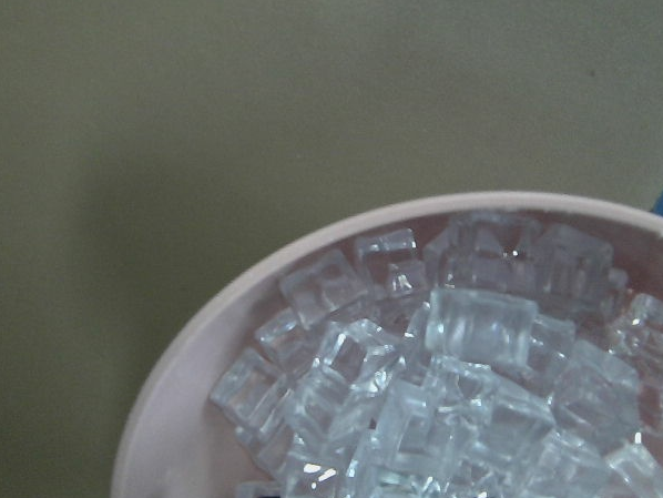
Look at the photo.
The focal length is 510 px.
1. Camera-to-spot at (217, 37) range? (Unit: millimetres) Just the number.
202
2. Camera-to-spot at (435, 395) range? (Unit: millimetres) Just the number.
168
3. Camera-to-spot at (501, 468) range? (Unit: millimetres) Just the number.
169
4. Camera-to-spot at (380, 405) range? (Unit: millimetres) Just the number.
174
